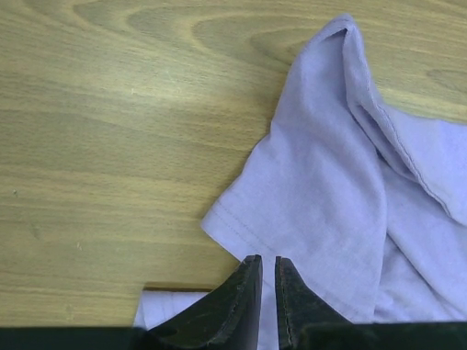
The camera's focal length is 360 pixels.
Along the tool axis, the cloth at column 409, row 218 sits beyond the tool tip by 3.3in.
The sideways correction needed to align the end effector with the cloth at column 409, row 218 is 3.9in to the right.
